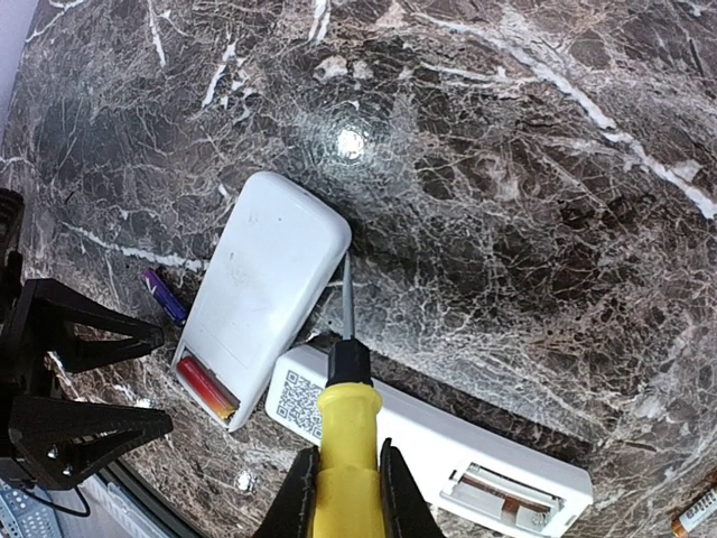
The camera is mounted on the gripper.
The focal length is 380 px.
Estimate the true distance between the spot at [632, 70] and the spot at [163, 183]. Answer in a sentence. The vector from the spot at [632, 70] to the spot at [163, 183] has a length of 245 mm.
If you stretched a string from the spot at [615, 406] straight to the spot at [564, 518], how long would it be? Answer in a sentence. The spot at [564, 518] lies at a distance from the spot at [615, 406] of about 51 mm.
Camera-to-spot at [651, 458] range? Answer in a sentence. From where the picture was taken, the spot at [651, 458] is about 117 mm away.
Between the spot at [577, 266] and the spot at [163, 183], which is nearer the lens? Answer in a sentence. Weighing the spot at [163, 183] against the spot at [577, 266] for camera distance, the nearer is the spot at [577, 266].
Find the real distance, not the image one, between the spot at [492, 20] and the spot at [651, 458]. Answer in a sentence. The segment joining the spot at [492, 20] and the spot at [651, 458] has a length of 199 mm.
For this image, determine the depth of the spot at [564, 518]. Answer in a sentence. From the viewpoint of this photo, the spot at [564, 518] is 118 mm away.
What distance separates the spot at [615, 406] from the camera? Answer in a sentence. By my estimate, the spot at [615, 406] is 124 mm from the camera.
